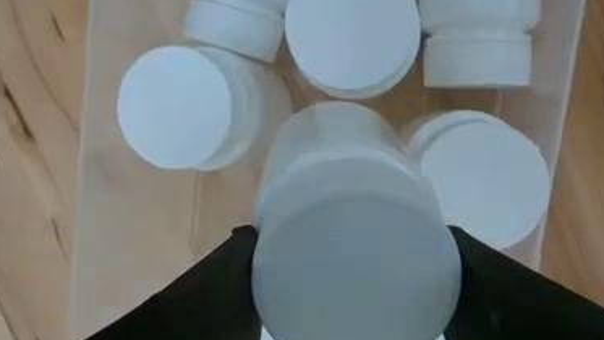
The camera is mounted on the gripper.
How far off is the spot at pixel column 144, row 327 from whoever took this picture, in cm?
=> 6.4
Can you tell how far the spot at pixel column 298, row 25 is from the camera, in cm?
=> 14.2
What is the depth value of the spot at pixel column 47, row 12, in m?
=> 0.233
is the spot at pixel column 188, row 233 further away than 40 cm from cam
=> no
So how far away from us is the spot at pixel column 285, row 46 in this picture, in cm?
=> 21.2
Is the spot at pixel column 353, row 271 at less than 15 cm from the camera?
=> yes
